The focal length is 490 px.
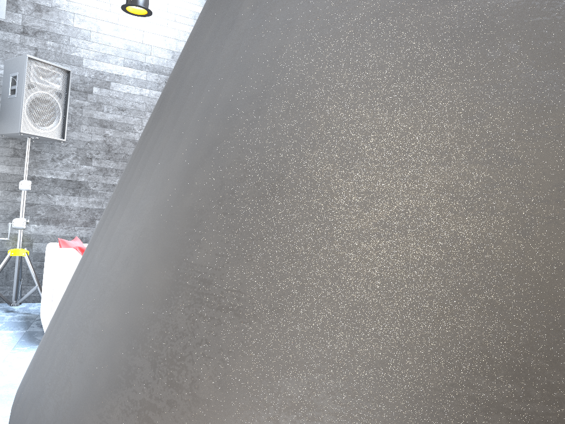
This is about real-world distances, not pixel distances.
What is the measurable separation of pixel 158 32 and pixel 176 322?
18.9 ft

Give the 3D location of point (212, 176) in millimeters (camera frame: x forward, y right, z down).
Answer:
(251, -36, -18)

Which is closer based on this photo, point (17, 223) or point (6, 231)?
point (17, 223)

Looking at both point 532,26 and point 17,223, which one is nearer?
point 532,26

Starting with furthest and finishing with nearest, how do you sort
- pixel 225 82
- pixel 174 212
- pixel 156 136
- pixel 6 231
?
pixel 6 231, pixel 156 136, pixel 225 82, pixel 174 212

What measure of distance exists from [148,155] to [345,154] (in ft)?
0.60

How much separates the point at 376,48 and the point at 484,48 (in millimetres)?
47

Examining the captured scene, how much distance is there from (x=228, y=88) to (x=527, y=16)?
16cm

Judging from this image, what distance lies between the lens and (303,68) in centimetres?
24

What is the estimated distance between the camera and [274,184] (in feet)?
0.71

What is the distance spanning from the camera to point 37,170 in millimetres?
4911

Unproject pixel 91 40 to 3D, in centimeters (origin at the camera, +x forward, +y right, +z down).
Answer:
(512, -199, -179)

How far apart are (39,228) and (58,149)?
2.68 ft

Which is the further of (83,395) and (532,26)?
(83,395)

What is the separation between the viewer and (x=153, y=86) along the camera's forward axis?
17.9 ft

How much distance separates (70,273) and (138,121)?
232 cm

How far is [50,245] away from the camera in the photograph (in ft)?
13.5

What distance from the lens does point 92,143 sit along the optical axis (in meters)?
5.15

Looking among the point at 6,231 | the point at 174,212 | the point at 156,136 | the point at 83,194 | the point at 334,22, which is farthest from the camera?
the point at 83,194

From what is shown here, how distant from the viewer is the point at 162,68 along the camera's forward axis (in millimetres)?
5484

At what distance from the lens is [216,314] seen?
20 centimetres

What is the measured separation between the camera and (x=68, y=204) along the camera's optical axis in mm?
5058

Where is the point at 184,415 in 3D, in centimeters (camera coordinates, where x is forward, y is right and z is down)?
(19, -4, 8)
